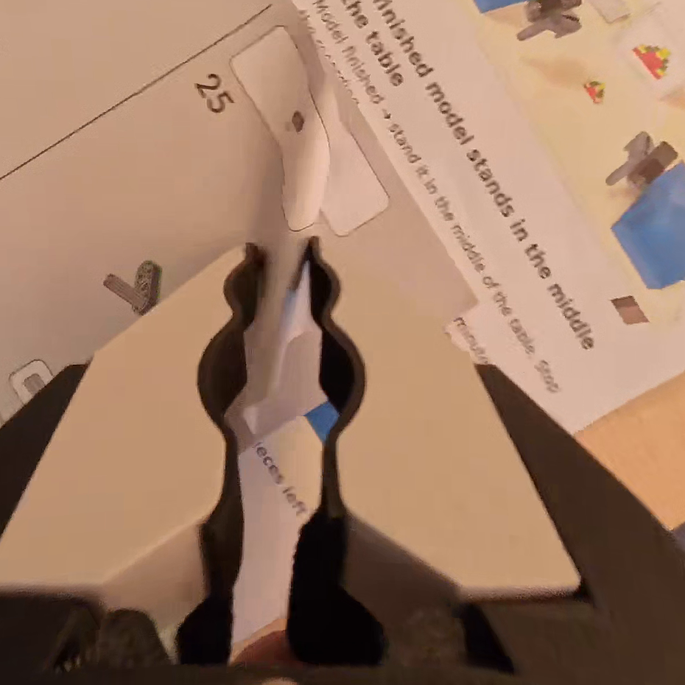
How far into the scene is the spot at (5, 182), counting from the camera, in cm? 13.6 centimeters
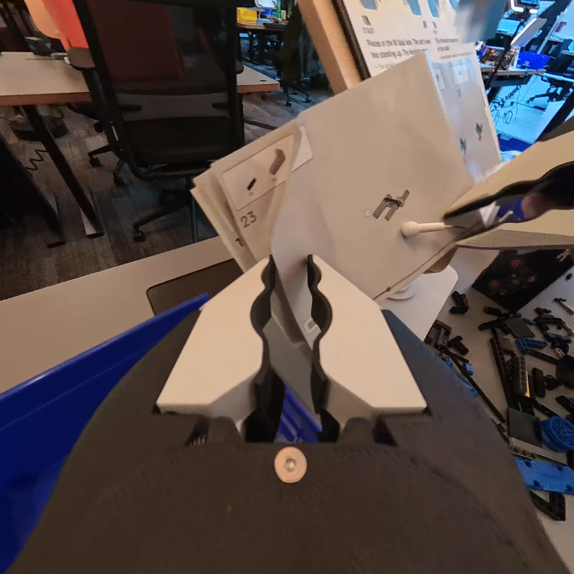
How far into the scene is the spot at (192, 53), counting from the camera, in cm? 87.9 centimeters
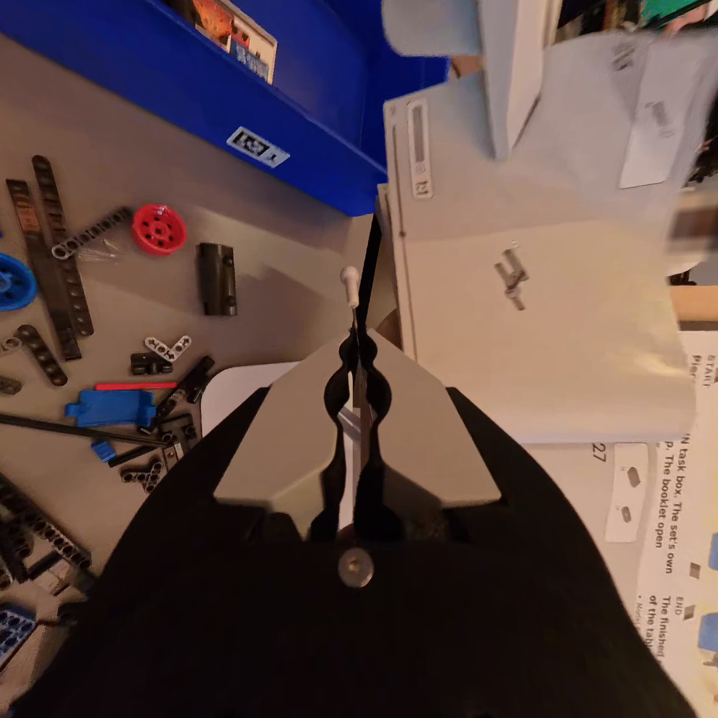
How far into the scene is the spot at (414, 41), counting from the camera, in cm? 12.0 centimeters
